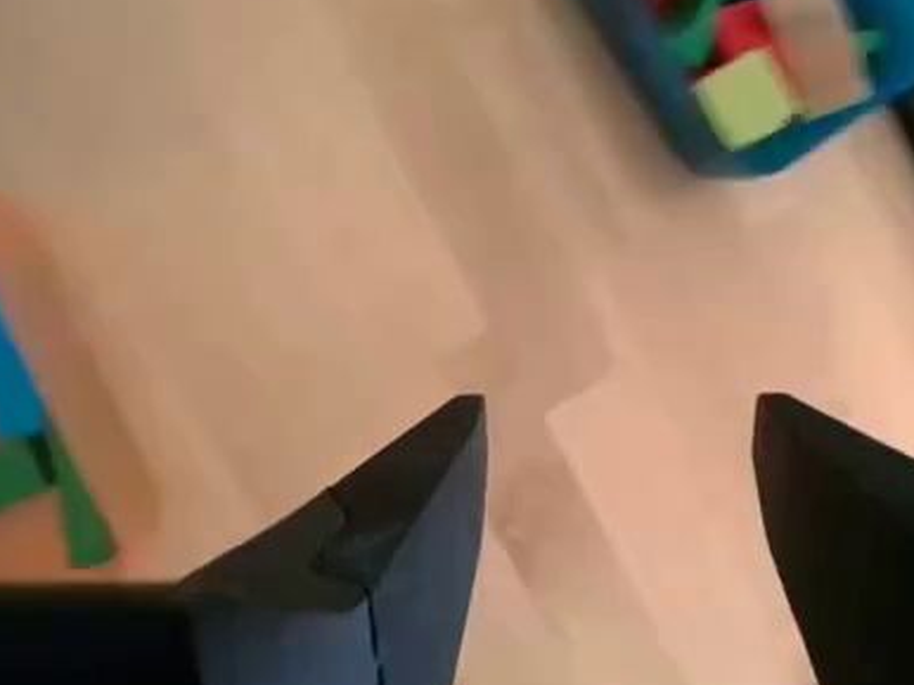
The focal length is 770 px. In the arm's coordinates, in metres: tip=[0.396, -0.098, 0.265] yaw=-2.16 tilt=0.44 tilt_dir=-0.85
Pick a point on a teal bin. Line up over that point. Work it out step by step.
Teal bin: at (749, 5)
Going straight down, the gripper lands at: (498, 381)
Gap right in the image ≈ 0.114 m
Gap up in the image ≈ 0.176 m
Image right, in the arm's axes = (cos(yaw), sin(yaw)) = (cos(-2.16), sin(-2.16)) = (-0.556, -0.831)
Image up, in the arm's axes = (-sin(yaw), cos(yaw)) = (0.831, -0.556)
Move = gap right * image right + gap up * image up = 0.114 * (-0.556, -0.831) + 0.176 * (0.831, -0.556) = (0.083, -0.193) m
Goal = tip + move = (0.396, -0.098) + (0.083, -0.193) = (0.479, -0.291) m
Length of the move = sqrt(0.083^2 + (-0.193)^2) = 0.210 m
Lined up already (within 0.02 m)? 0.210 >= 0.02, so no
